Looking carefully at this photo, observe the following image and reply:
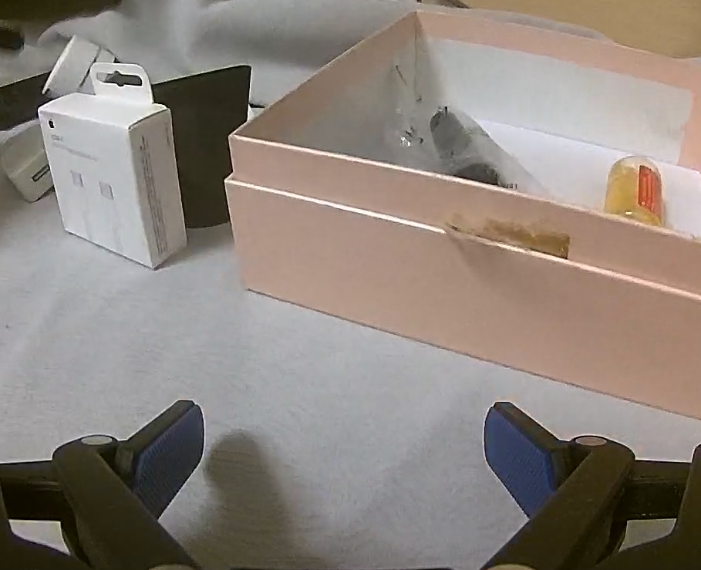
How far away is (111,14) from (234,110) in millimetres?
229

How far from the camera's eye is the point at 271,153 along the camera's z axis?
0.18m

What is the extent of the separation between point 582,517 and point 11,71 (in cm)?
50.7

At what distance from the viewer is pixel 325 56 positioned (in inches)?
15.54

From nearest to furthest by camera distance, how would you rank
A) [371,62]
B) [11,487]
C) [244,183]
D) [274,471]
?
[11,487], [274,471], [244,183], [371,62]

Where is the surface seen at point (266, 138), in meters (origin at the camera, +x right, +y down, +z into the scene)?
(-0.031, -0.054, 0.204)

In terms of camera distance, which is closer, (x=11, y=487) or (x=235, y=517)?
(x=11, y=487)

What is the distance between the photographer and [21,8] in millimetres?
413

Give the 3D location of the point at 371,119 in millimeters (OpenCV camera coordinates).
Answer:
(11, -84, 282)

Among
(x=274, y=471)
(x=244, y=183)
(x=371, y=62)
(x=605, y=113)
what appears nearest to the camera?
(x=274, y=471)

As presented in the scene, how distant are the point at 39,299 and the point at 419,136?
0.728 ft

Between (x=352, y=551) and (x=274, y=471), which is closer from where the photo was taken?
(x=352, y=551)

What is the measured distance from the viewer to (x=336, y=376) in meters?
0.19

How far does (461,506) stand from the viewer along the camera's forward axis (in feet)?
0.50

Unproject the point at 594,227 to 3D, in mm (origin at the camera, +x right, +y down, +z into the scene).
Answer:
(69, -16, 150)

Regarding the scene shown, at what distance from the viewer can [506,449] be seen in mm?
116

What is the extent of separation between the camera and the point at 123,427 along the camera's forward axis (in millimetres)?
174

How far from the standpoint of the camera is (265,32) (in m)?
0.38

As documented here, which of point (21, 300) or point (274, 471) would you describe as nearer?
point (274, 471)

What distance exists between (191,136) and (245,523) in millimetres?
175

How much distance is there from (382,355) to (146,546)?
0.14 meters

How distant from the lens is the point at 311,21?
1.234 ft
